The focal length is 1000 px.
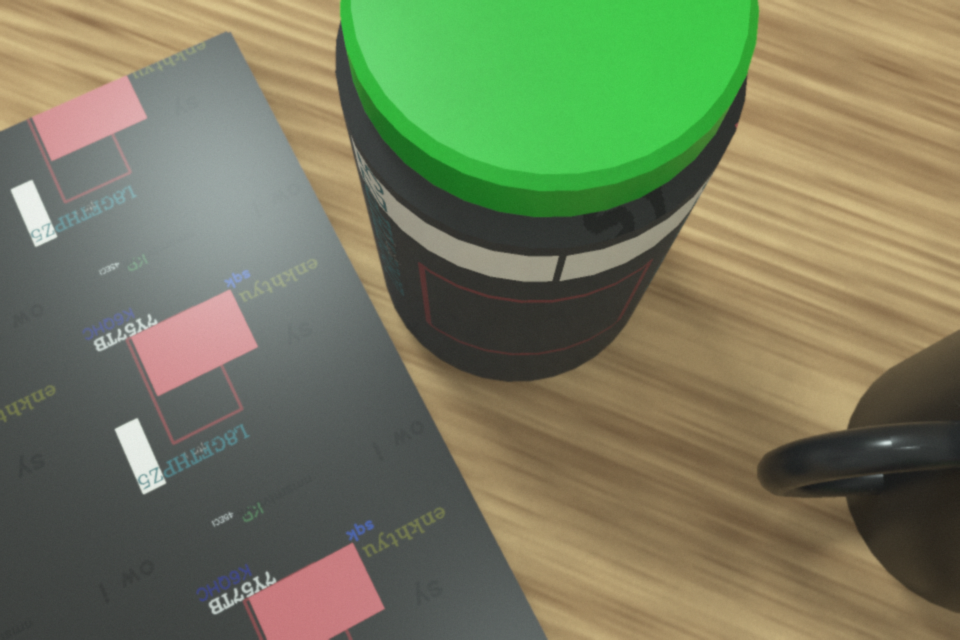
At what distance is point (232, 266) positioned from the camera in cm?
28.1

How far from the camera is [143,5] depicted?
31.6 cm

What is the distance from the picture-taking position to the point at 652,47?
0.163m

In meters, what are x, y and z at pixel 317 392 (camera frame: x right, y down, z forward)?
(-0.044, 0.020, 0.271)

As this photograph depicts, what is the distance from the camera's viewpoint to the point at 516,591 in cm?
25.8

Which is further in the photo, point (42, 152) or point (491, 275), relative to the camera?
point (42, 152)

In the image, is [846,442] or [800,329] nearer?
[846,442]

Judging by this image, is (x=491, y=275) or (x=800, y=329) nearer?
(x=491, y=275)

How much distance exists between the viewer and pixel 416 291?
0.230 m

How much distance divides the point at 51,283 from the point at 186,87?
6.9cm

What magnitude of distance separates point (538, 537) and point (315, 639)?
0.065 metres

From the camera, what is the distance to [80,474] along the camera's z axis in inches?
10.41

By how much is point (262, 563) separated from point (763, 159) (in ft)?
0.614

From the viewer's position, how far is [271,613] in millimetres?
256

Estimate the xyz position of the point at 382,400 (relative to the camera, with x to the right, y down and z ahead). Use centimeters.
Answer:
(-2.6, 2.2, 27.1)

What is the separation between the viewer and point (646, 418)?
28.2 cm
